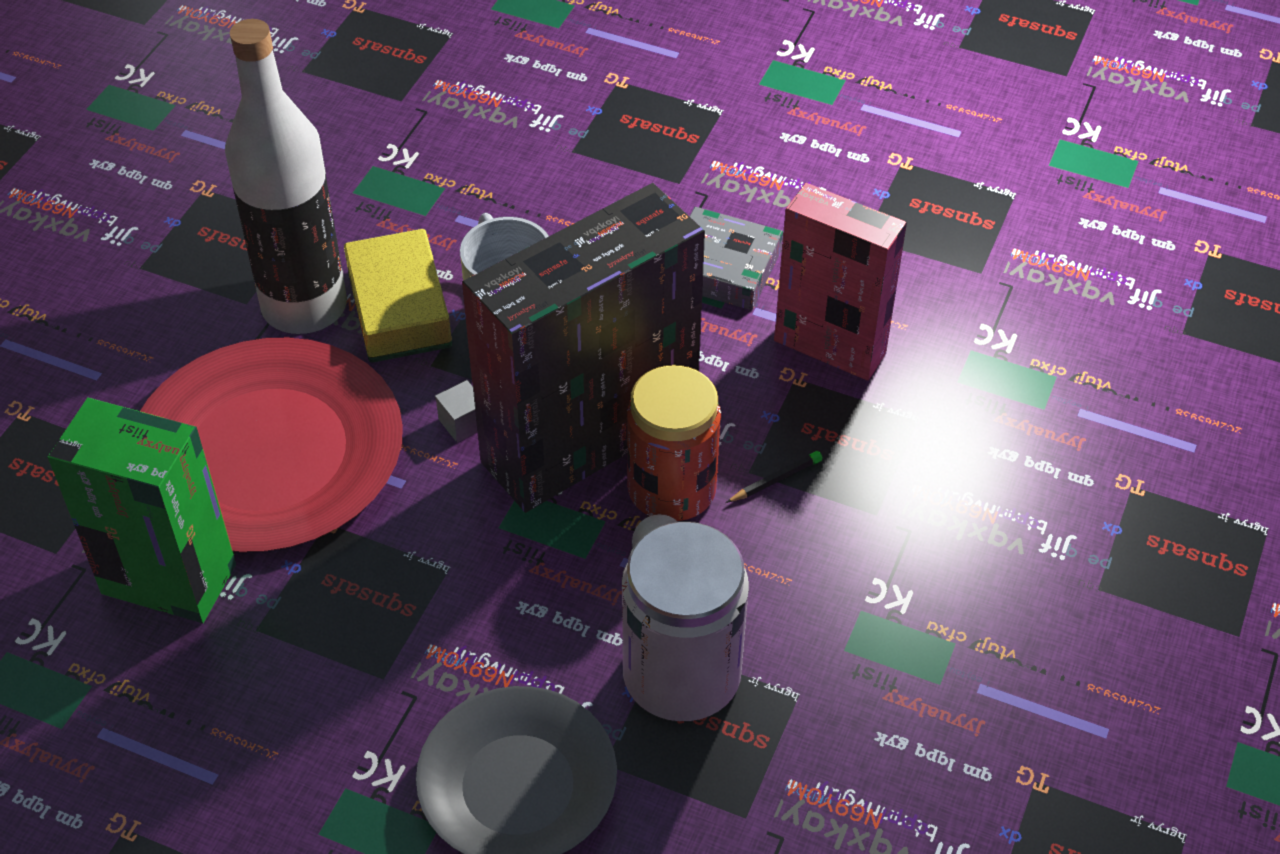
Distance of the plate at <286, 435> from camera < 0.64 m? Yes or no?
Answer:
No.
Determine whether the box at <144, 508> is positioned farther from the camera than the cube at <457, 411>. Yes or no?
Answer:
No.
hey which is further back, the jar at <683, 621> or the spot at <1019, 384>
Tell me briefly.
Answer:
Probably the spot at <1019, 384>.
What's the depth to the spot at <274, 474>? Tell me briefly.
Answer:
Depth: 1.53 m.
